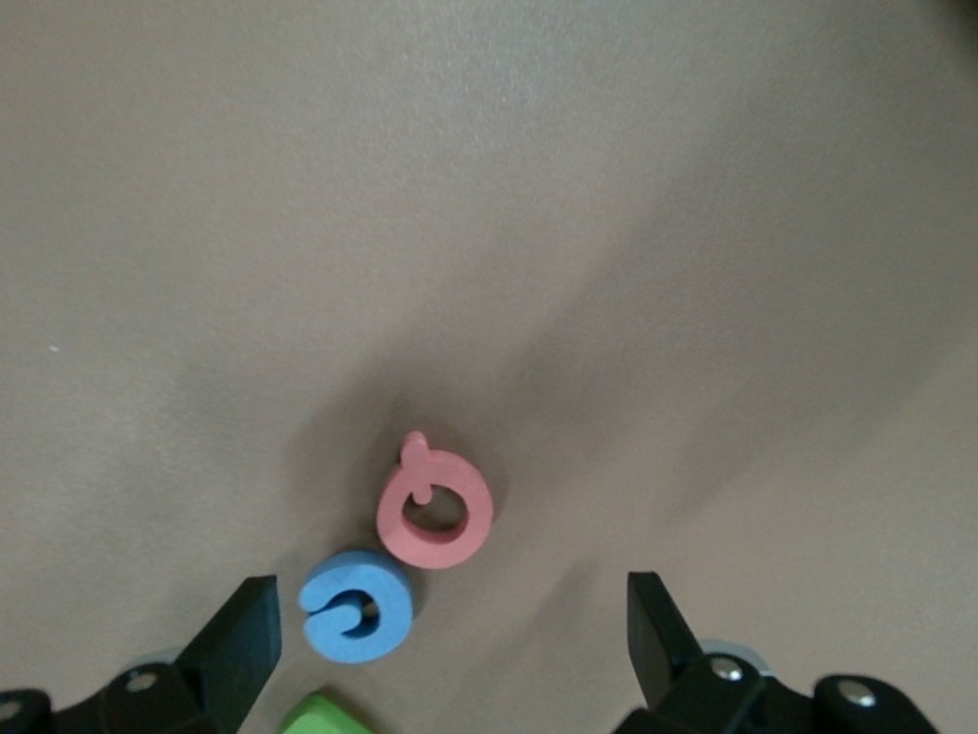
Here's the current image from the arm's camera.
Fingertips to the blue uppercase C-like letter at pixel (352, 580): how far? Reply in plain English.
I estimate 3 cm.
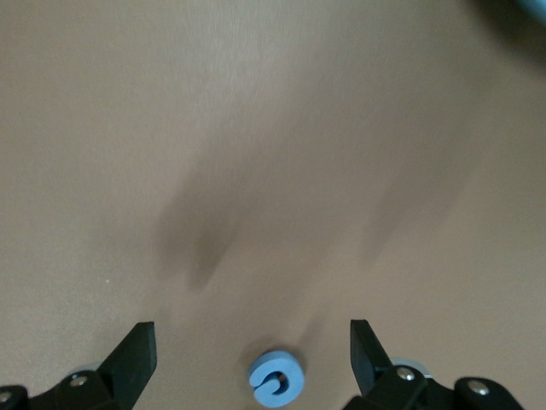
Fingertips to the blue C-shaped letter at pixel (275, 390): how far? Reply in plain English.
I estimate 6 cm.
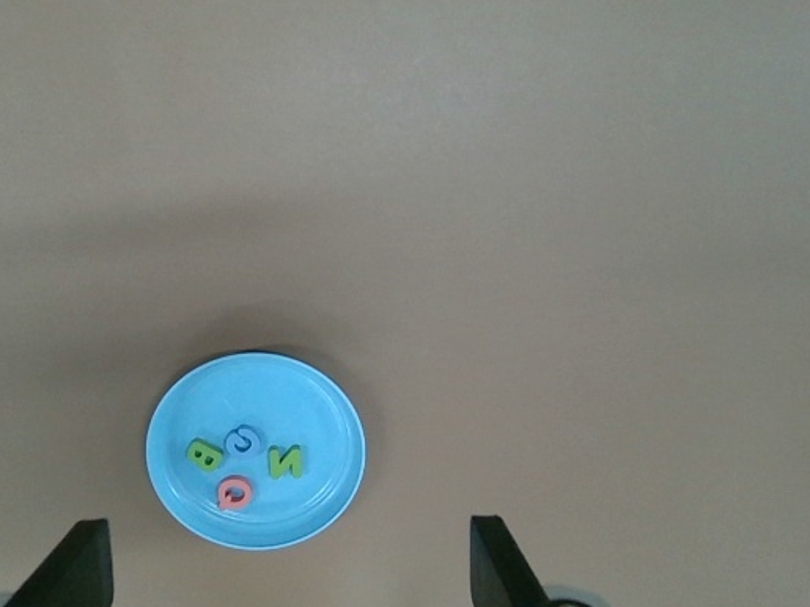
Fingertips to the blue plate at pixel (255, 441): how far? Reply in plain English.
I estimate 41 cm.
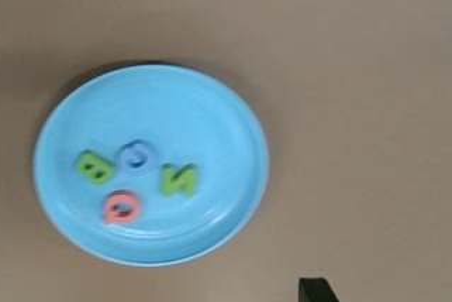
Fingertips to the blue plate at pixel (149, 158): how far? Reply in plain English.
I estimate 32 cm.
